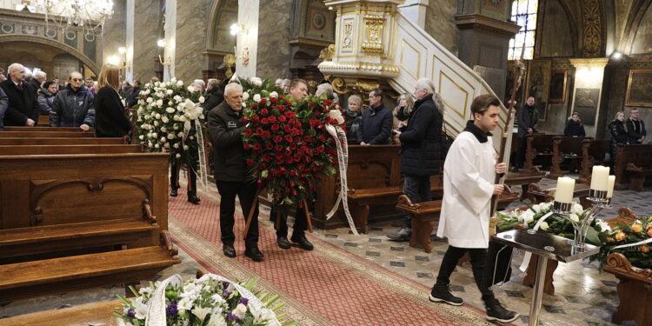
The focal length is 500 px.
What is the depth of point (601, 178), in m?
2.75
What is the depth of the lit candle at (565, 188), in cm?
285.0
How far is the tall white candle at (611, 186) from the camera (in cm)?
293.7
